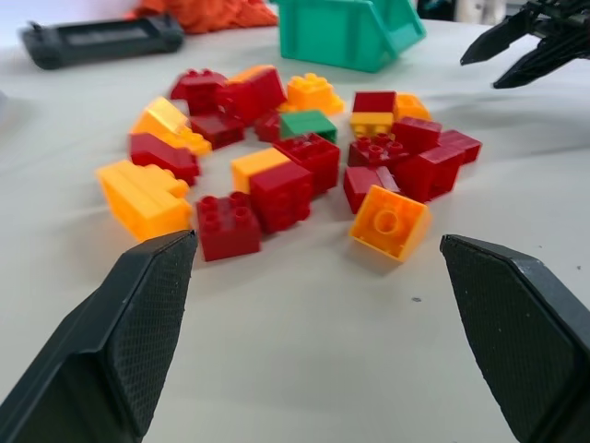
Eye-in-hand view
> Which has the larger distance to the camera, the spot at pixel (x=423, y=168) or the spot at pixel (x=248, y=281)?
The spot at pixel (x=423, y=168).
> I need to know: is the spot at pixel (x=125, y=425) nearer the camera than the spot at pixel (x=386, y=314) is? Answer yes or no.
Yes.
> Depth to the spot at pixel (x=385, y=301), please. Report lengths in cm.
Around 17.9cm.
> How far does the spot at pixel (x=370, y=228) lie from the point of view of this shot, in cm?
Around 20.6cm.
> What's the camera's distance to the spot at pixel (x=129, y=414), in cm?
Around 6.3cm.
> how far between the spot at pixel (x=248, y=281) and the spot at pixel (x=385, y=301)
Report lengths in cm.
Around 7.1cm.
